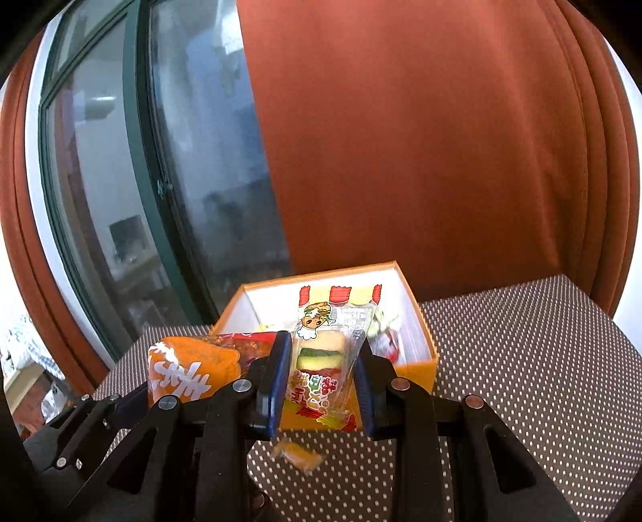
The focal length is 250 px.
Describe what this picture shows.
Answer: A black gripper holds a small clear snack packet with a cartoon face on it in front of an open box on a dotted cloth, with an orange packet to the left and a window and reddish-brown curtain behind.
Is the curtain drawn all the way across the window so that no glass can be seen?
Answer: No, part of the window glass is uncovered.
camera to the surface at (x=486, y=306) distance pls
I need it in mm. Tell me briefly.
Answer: Somewhere near 392 mm.
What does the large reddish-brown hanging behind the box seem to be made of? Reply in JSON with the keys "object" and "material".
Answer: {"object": "curtain", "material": "fabric"}
